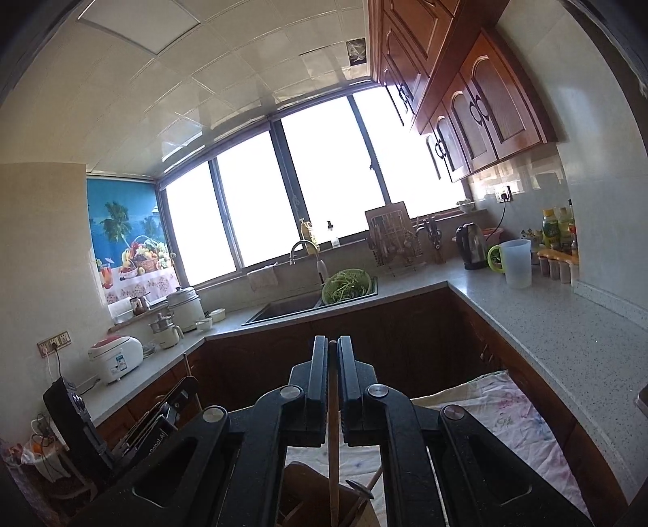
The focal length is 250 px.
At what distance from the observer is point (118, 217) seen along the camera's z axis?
1470 mm

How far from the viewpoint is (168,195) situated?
2.055 m

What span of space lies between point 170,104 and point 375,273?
5.866ft

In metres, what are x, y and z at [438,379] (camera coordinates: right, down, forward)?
(0.600, 0.551, 1.193)

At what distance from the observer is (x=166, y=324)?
133.0 centimetres

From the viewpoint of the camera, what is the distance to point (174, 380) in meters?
1.055

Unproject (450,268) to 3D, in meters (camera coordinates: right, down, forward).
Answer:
(0.668, -0.056, 1.260)

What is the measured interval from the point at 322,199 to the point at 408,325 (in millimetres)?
1161

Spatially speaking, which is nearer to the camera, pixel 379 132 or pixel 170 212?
pixel 379 132

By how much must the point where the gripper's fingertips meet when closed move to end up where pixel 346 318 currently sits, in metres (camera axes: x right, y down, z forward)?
(0.082, 0.157, 1.078)

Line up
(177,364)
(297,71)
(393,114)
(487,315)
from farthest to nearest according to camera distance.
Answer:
(393,114) → (297,71) → (177,364) → (487,315)

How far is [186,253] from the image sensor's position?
2.143 metres

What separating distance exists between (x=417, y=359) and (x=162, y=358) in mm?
1420

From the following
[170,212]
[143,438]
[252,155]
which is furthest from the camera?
[170,212]

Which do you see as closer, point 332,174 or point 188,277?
point 332,174

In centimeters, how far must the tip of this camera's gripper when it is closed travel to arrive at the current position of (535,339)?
57.5

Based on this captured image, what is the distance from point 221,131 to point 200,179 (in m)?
0.491

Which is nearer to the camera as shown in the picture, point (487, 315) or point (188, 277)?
point (487, 315)

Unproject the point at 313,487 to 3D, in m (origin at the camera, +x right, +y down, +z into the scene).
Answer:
(-0.017, 0.236, 0.209)

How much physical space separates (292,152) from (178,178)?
1.207m

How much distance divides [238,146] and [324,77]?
3.136 feet

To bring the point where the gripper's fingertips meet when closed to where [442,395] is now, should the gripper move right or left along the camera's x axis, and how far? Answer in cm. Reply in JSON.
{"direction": "right", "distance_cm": 24.0}

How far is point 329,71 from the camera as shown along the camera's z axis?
51.56 inches

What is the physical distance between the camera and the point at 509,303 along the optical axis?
2.106ft

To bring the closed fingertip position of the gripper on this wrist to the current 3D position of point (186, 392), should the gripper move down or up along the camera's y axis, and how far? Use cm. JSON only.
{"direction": "down", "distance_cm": 7.4}

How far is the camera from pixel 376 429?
0.207ft

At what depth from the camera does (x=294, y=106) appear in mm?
1687
